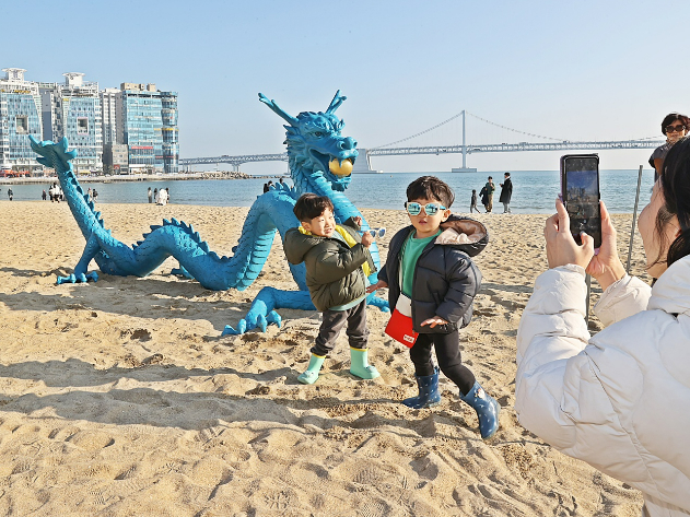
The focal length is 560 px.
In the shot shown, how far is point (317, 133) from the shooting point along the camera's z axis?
4887 mm

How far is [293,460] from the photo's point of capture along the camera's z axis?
97.8 inches

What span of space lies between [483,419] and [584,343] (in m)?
1.78

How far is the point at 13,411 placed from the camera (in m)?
2.98

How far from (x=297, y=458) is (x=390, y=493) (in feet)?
1.59

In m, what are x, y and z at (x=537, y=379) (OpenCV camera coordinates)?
(0.35, 0.22, 1.01)

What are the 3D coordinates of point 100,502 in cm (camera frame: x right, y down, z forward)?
(-92, 92, 213)

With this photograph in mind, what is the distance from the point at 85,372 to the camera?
11.9 ft

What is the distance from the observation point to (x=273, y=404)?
3107mm

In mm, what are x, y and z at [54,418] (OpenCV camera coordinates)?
(-1498, 822, 2907)

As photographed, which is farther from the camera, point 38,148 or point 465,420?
point 38,148

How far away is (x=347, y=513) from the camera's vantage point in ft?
6.86

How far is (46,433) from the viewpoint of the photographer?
2727mm

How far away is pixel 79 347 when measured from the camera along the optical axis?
13.7 ft

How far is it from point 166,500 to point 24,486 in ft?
1.94

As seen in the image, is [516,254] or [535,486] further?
[516,254]

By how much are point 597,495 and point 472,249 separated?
1.15 meters

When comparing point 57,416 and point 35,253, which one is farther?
point 35,253

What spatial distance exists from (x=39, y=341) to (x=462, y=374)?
10.6 feet

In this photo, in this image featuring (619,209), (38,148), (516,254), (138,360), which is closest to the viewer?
(138,360)

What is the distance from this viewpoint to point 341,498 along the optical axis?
2.18 meters

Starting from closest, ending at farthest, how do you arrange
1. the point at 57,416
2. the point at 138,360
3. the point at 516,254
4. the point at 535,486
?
the point at 535,486
the point at 57,416
the point at 138,360
the point at 516,254

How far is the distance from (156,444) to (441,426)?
138 centimetres
